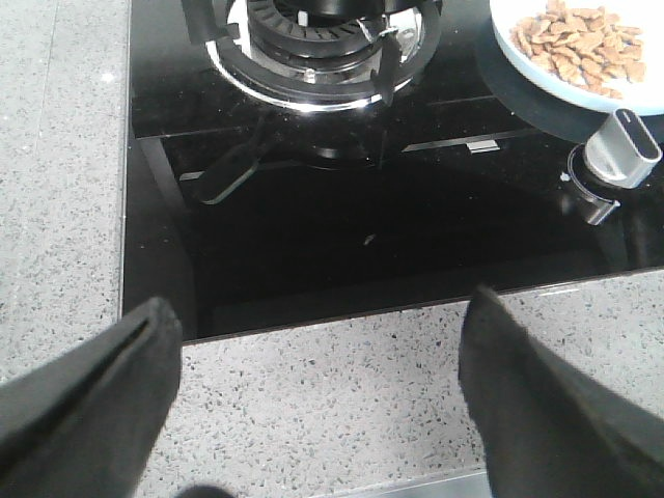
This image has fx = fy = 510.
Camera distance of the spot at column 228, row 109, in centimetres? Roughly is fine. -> 37
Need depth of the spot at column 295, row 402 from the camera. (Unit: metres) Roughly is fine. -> 0.26
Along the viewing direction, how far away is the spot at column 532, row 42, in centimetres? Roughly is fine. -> 38
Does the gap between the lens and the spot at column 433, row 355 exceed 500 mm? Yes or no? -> No.
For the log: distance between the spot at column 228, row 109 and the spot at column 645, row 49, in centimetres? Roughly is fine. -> 32
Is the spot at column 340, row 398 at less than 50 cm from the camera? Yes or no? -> Yes.
